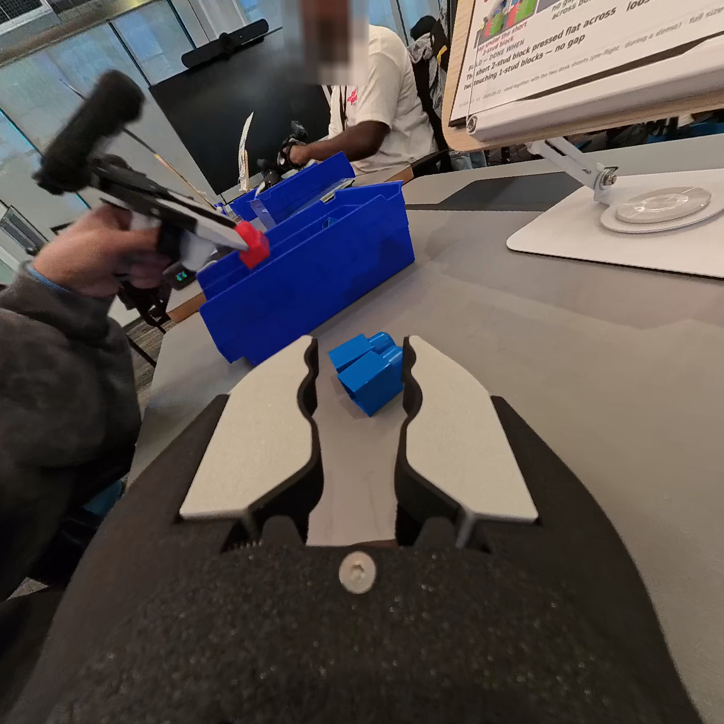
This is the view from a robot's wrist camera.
The depth at pixel 234,295 is 33 cm.
Subtracting the depth of pixel 589,511 from that of pixel 706,413 gives 9 cm.
Of pixel 137,516 and pixel 700,369, the one with the larger depth is pixel 700,369.
Looking through the camera, pixel 71,397 is about 31 cm away.
In camera coordinates, pixel 228,328 has a depth of 34 cm.
